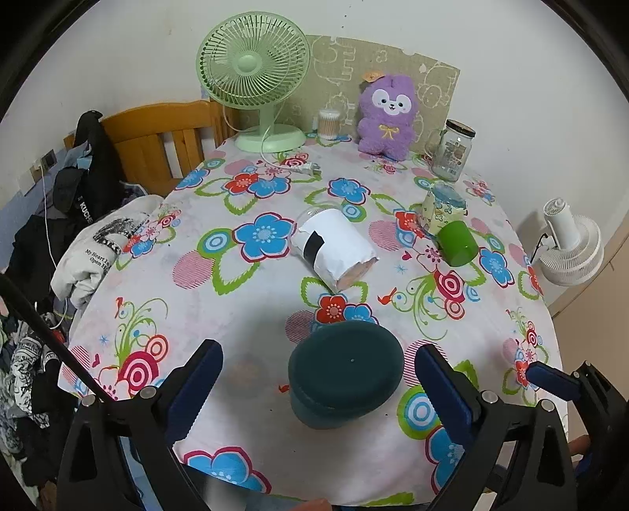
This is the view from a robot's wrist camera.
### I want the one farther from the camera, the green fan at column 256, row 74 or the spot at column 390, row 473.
Farther: the green fan at column 256, row 74

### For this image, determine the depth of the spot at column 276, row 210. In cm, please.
Estimated at 35.4 centimeters.

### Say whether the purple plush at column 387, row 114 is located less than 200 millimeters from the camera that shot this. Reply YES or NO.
NO

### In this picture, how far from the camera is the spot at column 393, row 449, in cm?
16.9 centimeters from the camera.

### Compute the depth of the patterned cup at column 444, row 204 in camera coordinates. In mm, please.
About 302 millimeters from the camera.

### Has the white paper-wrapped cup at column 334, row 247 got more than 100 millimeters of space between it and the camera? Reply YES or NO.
YES

